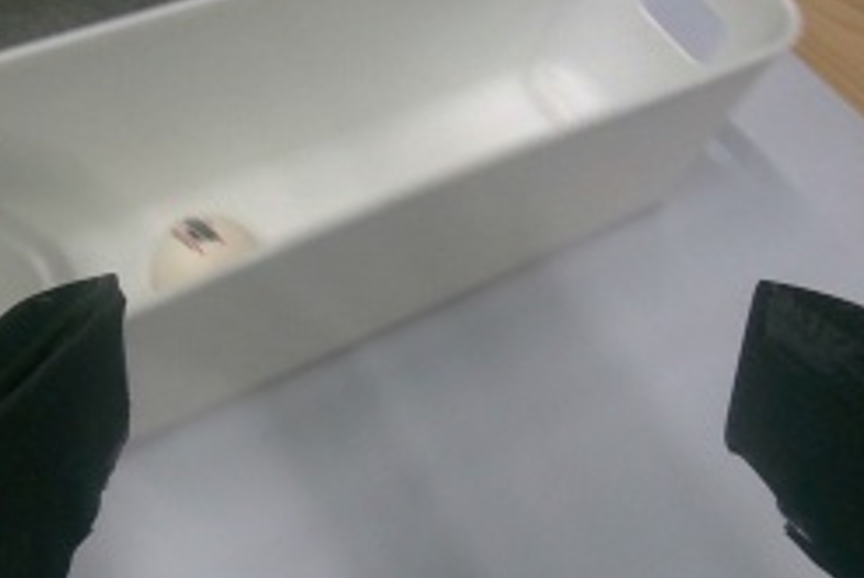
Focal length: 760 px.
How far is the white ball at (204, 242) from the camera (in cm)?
27.9
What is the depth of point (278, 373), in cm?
26.5
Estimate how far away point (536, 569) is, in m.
0.245
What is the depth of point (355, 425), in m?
0.267
